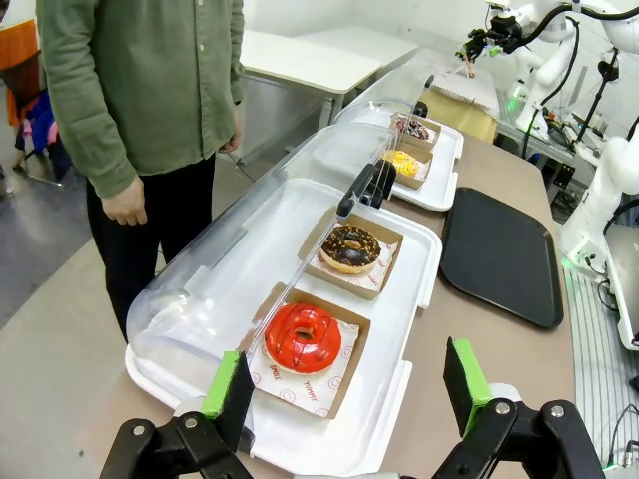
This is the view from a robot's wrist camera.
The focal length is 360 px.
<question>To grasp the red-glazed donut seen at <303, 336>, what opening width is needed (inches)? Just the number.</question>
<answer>3.5</answer>
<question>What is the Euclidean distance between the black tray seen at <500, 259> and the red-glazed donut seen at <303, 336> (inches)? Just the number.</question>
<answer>16.8</answer>
